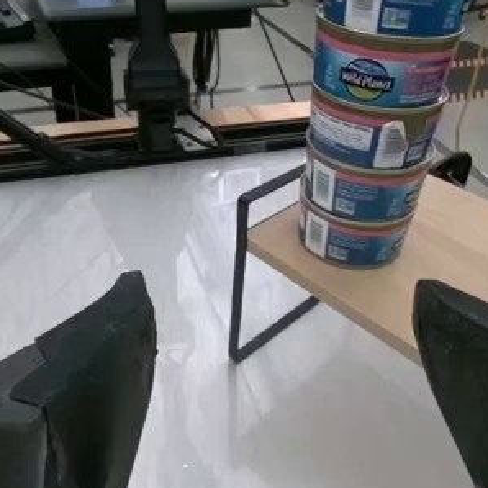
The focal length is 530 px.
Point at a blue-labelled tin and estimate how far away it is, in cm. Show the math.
Pixel: (374, 138)
Edges: (310, 127), (433, 130)
Size in the image = √((433 - 310)² + (130 - 127)²) = 123 px
Actual size ≈ 7.6 cm
Depth = focal length × actual size / size in the image = 530 × 7.6 / 123 = 32.7 cm
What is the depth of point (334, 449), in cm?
43.1
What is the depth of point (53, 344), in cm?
7.5
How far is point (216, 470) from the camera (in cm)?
41.3
